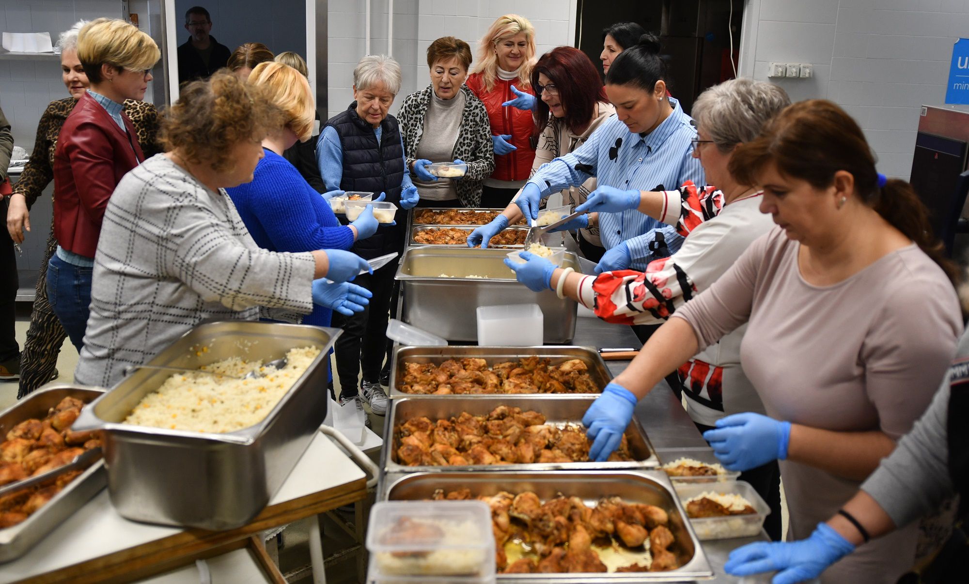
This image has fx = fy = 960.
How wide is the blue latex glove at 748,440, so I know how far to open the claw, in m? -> 0.10 meters
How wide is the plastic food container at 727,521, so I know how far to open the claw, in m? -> 0.10 meters
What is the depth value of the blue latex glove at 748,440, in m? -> 1.63 meters
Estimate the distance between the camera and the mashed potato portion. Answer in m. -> 1.84 meters
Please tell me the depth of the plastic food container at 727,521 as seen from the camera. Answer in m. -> 1.64 meters
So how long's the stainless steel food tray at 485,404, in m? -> 0.55 meters
